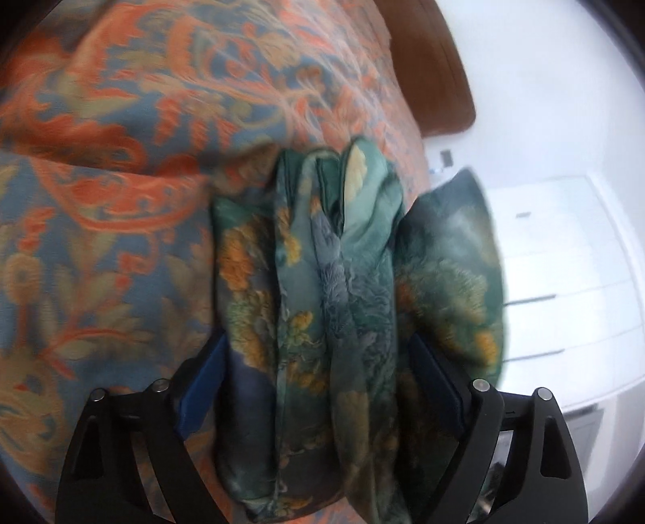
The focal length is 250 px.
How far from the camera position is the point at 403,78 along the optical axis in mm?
1201

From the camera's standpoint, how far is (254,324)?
0.101 metres

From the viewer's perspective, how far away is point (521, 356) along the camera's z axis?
4.079ft

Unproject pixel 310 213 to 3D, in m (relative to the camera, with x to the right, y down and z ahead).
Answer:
(-0.005, -0.023, 0.110)

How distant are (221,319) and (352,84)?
0.311m

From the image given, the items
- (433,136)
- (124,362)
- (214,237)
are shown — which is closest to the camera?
(124,362)

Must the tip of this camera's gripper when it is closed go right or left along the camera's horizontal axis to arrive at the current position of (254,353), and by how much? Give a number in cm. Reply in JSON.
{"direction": "left", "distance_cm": 2.7}

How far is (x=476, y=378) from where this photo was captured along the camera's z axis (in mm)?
74

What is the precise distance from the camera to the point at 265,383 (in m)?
0.096

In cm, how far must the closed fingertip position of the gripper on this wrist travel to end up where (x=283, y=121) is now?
12.6

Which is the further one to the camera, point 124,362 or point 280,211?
point 280,211

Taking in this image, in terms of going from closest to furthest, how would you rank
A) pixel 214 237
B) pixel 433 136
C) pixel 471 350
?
pixel 471 350 < pixel 214 237 < pixel 433 136

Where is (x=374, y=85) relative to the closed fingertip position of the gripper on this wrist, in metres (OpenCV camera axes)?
(0.141, -0.499, 0.373)

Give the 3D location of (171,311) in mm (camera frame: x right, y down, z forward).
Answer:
(-52, 16, 74)

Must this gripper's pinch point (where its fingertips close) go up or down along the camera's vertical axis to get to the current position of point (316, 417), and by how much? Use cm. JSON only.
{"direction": "down", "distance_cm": 3.0}

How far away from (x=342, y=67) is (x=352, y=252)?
0.901ft

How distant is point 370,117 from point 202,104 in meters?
0.271

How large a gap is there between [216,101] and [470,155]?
228.2 centimetres

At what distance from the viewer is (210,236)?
96 millimetres

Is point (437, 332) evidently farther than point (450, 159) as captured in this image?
No

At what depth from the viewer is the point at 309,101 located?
0.166m

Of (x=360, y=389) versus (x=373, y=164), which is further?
(x=373, y=164)

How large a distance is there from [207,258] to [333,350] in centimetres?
6.3

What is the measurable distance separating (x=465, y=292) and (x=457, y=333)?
0.016 metres

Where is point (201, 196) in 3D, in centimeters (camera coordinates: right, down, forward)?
(-4.9, -2.9, 9.1)

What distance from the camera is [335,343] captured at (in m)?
0.096

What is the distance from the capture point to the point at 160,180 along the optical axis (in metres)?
0.074
